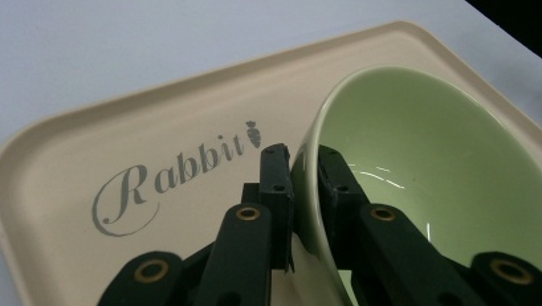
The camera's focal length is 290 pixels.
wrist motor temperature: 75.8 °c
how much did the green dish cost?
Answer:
i can't tell what it cost from a photo.
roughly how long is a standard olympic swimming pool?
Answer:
50 metres
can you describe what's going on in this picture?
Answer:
a black gripper has its fingers on either side of the rim of a pale green bowl. under it is a beige tray with the word "rabbit" and a little carrot printed on it in grey. the tray is on a plain, pale surface.
Which is farther away in this picture, the tray at 88,158 or the point at 105,278? Answer in a sentence.
Answer:
Of the two, the tray at 88,158 and the point at 105,278, the farther is the tray at 88,158.
For this image, is the camera closer to the point at 412,43 or not, when compared with the point at 239,191? (yes/no)
Answer:
no
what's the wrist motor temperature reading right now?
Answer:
the wrist motor is reading 75.8 °c.
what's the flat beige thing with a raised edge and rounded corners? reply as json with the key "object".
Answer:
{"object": "tray"}
Range to the green bowl at 418,158? Answer in a sentence.
Answer:
The depth at the green bowl at 418,158 is 13.1 cm.
Calculate the distance from the point at 412,43 to the green bowl at 418,158. Answer in a sentence.
Answer:
The real-world distance between the point at 412,43 and the green bowl at 418,158 is approximately 23.2 cm.
